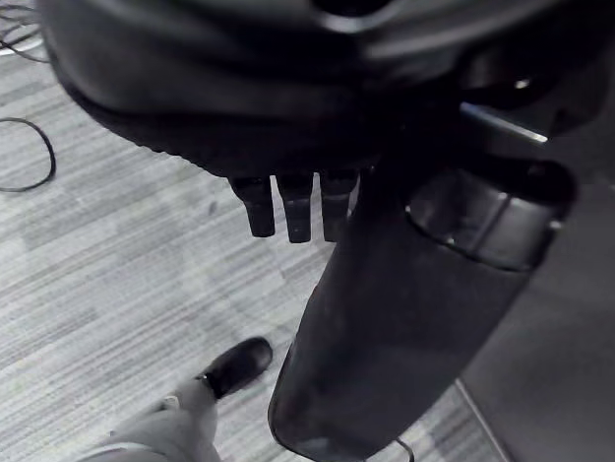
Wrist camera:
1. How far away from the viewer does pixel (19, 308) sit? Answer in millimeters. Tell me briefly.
I'd estimate 573mm.
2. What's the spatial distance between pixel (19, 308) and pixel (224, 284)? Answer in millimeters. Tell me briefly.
Roughly 372mm in a straight line.
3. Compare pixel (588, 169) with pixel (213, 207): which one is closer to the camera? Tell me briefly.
I'd say pixel (588, 169).
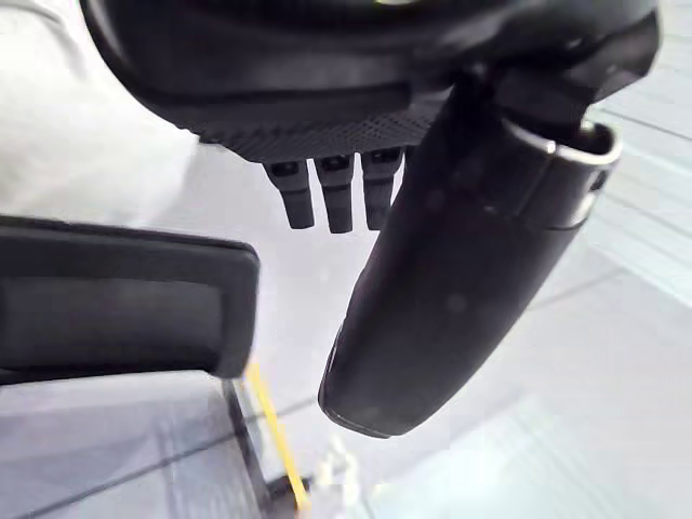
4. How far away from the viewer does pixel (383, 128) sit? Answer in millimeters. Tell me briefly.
I'd estimate 82mm.
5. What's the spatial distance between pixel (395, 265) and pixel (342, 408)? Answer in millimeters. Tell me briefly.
Roughly 54mm in a straight line.
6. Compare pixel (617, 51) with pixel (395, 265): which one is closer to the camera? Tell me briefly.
I'd say pixel (617, 51).
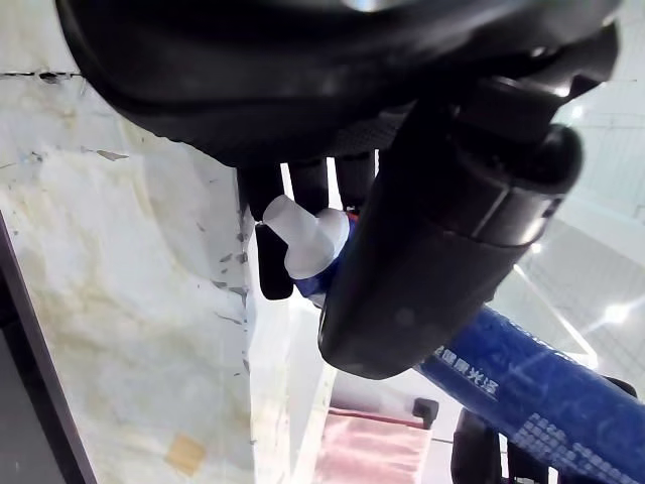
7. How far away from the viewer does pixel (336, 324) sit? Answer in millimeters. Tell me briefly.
I'd estimate 68mm.
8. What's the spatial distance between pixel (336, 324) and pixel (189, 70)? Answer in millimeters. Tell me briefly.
Roughly 53mm in a straight line.
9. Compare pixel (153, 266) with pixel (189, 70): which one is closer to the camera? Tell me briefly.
I'd say pixel (189, 70).
